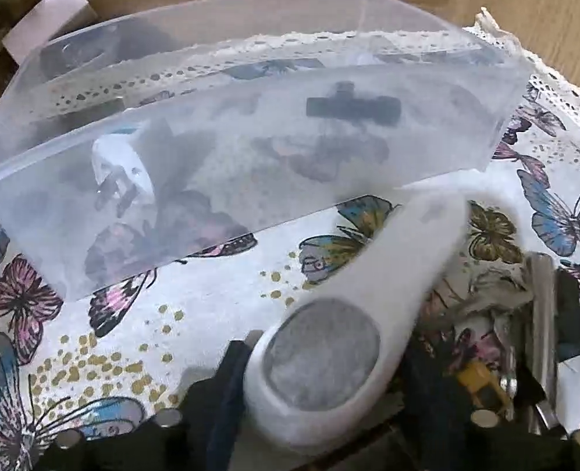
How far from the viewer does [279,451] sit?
0.101 metres

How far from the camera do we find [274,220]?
0.535 feet

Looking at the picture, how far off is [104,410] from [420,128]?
0.600 feet

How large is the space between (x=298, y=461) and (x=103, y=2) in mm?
383

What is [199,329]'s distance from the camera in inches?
5.11

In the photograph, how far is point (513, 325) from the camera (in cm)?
12.8

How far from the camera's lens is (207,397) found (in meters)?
0.087

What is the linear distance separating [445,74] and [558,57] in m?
0.283

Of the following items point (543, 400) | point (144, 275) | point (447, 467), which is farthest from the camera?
point (144, 275)

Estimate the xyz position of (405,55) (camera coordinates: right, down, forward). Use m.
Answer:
(0.083, -0.138, 0.235)

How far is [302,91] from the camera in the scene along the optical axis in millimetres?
122

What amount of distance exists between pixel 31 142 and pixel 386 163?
0.802 feet

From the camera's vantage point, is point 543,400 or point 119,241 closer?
point 543,400

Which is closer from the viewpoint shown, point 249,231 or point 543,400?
point 543,400

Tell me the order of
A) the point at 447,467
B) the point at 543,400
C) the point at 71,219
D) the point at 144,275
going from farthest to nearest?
the point at 144,275, the point at 71,219, the point at 543,400, the point at 447,467

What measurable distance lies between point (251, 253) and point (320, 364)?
71mm

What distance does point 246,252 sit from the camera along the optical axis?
0.507 ft

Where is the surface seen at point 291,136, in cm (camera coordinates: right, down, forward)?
(0.0, -3.9, 13.5)

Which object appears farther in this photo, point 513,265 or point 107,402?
point 513,265

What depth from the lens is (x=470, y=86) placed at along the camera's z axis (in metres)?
0.149

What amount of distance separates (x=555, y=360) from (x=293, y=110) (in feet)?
0.471

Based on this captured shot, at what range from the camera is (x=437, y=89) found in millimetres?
144

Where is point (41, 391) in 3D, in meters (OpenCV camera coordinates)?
(-0.102, 0.059, 0.106)
